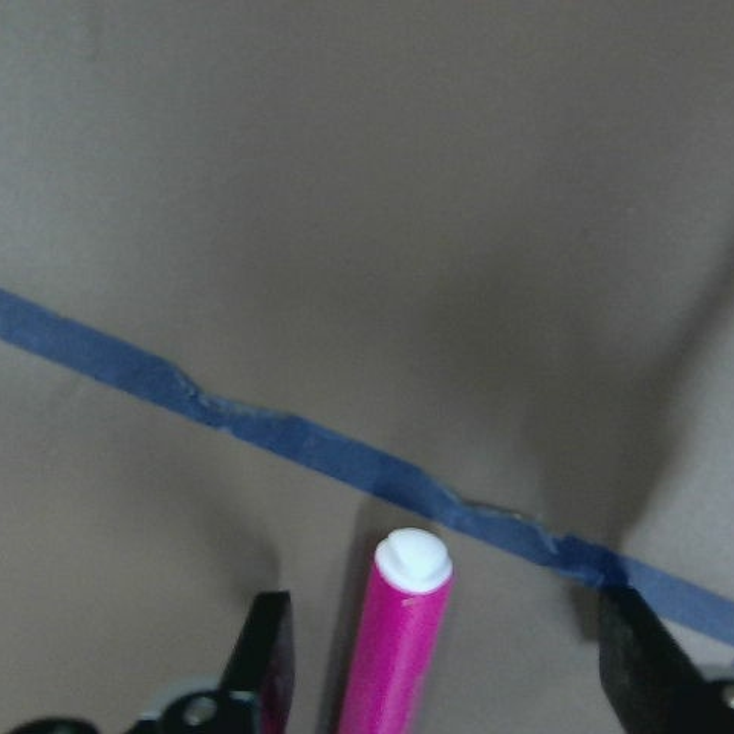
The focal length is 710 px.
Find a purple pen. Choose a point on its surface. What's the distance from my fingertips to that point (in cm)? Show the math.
Where the fingertips would meet: pixel (443, 623), depth ≈ 16.0 cm
Purple pen: pixel (410, 580), depth ≈ 13.6 cm
Ahead = object depth − fingertip depth = 13.6 − 16.0 = -2.4 cm
Right of the fingertips ≈ -0.8 cm
Down from the fingertips ≈ -1.7 cm
Straight-line distance = √(ahead² + right² + down²) = √((-2.4)² + (-0.8)² + (-1.7)²) = 3.0 cm
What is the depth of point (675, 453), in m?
0.136
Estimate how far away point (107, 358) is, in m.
0.139
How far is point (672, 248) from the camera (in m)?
0.123
